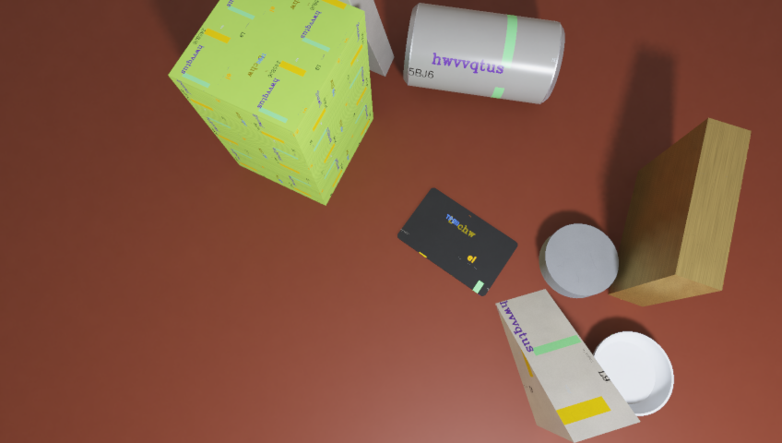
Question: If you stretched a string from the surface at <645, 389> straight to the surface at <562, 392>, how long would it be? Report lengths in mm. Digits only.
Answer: 96

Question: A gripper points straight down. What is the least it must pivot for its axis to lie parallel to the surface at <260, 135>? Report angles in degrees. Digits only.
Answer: 0

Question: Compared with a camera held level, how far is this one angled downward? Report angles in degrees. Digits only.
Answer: 74

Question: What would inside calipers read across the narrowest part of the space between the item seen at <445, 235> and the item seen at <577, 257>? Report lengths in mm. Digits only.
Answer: 19

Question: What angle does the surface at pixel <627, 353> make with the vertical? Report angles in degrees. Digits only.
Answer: 90

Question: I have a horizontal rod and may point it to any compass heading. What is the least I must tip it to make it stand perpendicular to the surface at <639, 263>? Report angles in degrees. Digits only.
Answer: 0

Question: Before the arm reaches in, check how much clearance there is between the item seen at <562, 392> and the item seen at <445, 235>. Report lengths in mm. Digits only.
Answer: 10

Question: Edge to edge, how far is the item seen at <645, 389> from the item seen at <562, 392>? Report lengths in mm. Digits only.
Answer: 5

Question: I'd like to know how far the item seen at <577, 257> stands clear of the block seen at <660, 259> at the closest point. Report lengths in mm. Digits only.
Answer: 3

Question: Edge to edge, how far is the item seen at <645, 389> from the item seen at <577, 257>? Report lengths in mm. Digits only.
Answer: 31

